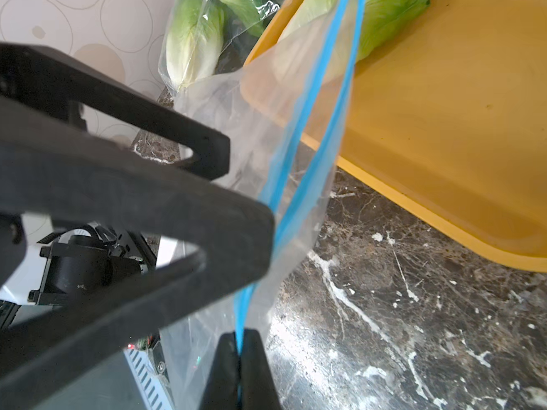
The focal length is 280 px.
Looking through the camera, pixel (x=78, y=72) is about 4 inches away.
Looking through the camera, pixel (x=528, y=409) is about 9 inches away.
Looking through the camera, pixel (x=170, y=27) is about 17 inches away.
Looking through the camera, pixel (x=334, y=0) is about 11 inches away.
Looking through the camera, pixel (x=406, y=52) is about 13 inches away.
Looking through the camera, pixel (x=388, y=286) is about 11 inches away.
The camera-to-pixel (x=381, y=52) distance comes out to 14 inches.
